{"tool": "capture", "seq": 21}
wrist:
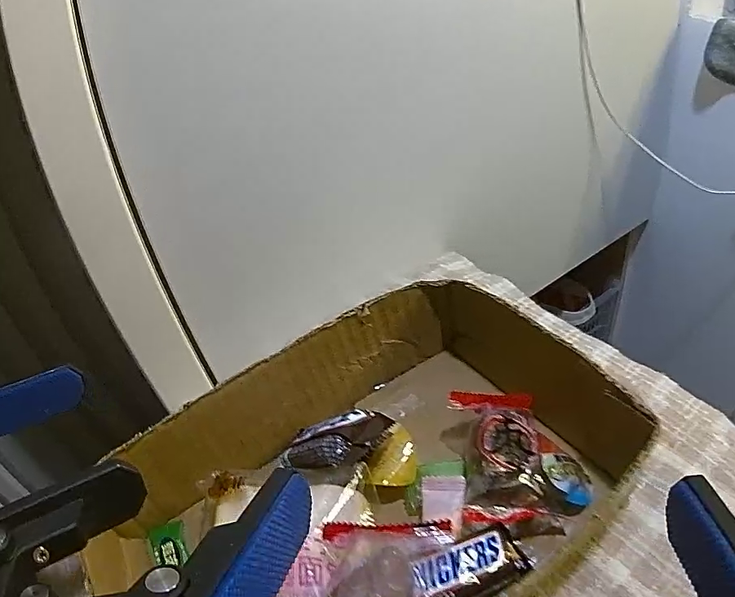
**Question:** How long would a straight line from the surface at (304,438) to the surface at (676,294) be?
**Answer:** 0.650 m.

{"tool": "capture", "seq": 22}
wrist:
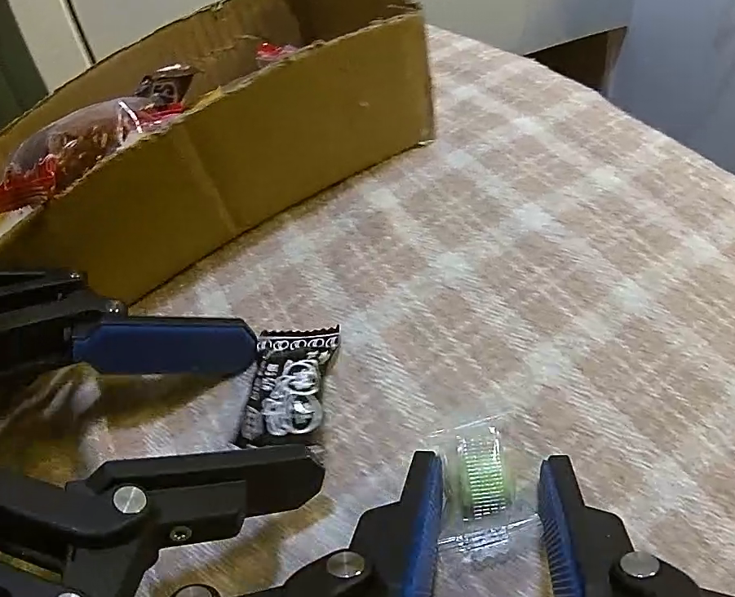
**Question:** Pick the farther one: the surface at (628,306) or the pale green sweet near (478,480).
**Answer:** The surface at (628,306).

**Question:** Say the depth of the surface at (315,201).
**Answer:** 0.209 m.

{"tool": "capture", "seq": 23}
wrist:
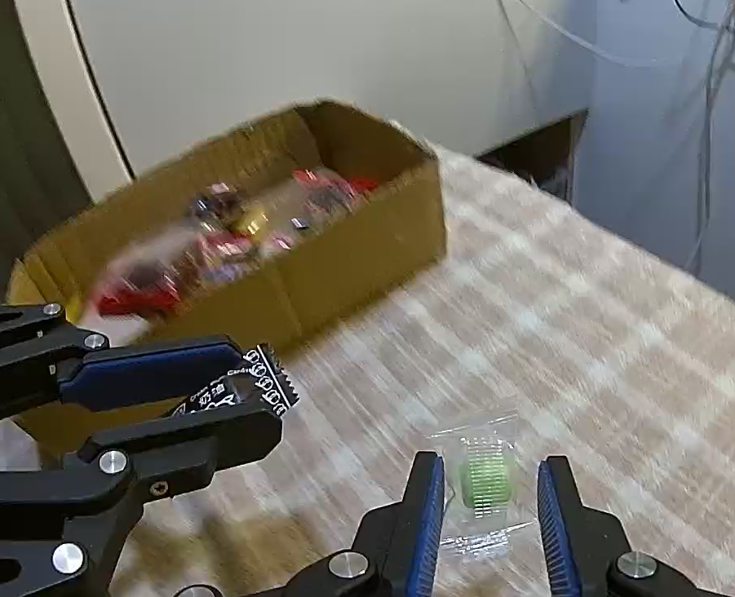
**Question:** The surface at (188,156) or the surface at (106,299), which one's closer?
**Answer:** The surface at (106,299).

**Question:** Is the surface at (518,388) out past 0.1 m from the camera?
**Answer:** Yes.

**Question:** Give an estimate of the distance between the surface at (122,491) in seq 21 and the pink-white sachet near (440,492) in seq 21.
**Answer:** 0.163 m.

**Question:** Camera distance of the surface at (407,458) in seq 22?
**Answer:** 0.131 m.

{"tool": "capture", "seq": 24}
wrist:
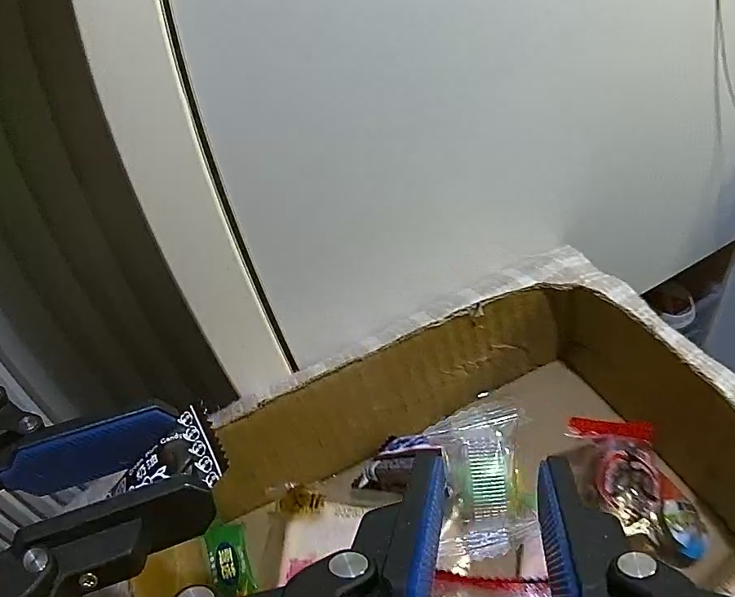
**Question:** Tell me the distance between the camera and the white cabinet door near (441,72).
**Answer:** 0.264 m.

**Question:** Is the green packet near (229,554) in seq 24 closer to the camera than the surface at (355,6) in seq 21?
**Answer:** Yes.

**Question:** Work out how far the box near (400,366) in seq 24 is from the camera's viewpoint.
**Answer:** 0.246 m.

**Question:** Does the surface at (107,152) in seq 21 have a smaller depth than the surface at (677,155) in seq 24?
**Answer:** Yes.

